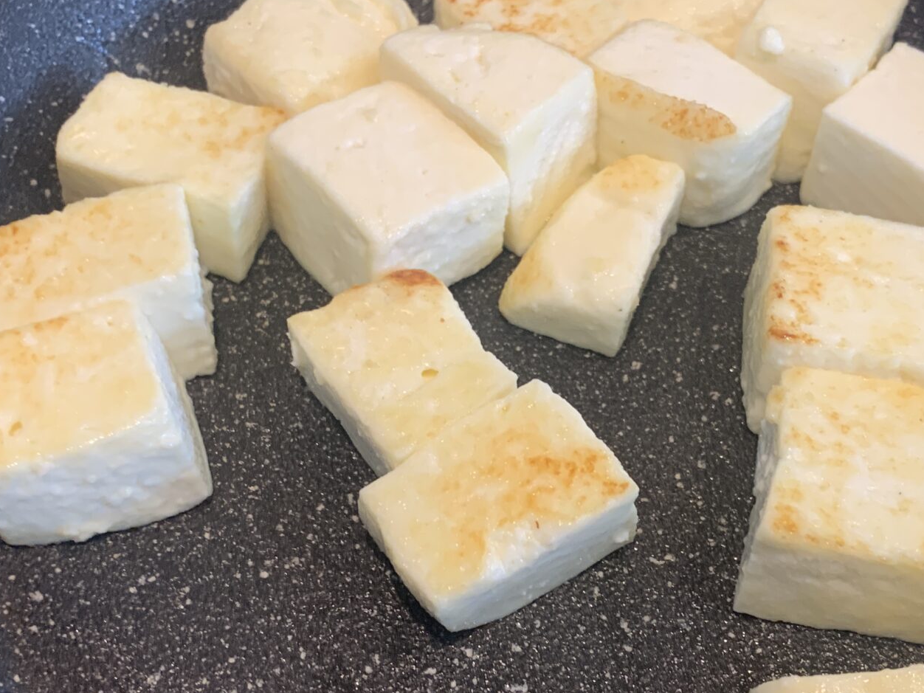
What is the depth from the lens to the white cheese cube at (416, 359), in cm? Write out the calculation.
Edge pixels: (349, 288), (441, 431)
Real span parallel to the image plane ≈ 2.8 cm
Span in pixels = sqrt((441 - 349)^2 + (431 - 288)^2) = 170 px
Focal length ≈ 1420 px
Depth = focal length * real span / span in pixels = 1420 * 2.8 / 170 = 23.4 cm
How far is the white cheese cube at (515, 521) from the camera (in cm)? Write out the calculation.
Edge pixels: (401, 581), (609, 449)
Real span parallel to the image plane ≈ 3.8 cm
Span in pixels = sqrt((609 - 401)^2 + (581 - 449)^2) = 246 px
Depth = focal length * real span / span in pixels = 1420 * 3.8 / 246 = 21.9 cm
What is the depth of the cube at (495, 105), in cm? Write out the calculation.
Edge pixels: (384, 40), (531, 242)
Real span parallel to the image plane ≈ 4.1 cm
Span in pixels = sqrt((531 - 384)^2 + (242 - 40)^2) = 250 px
Depth = focal length * real span / span in pixels = 1420 * 4.1 / 250 = 23.3 cm
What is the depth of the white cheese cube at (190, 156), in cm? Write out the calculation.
Edge pixels: (56, 147), (267, 197)
Real span parallel to the image plane ≈ 3.7 cm
Span in pixels = sqrt((267 - 56)^2 + (197 - 147)^2) = 217 px
Depth = focal length * real span / span in pixels = 1420 * 3.7 / 217 = 24.2 cm
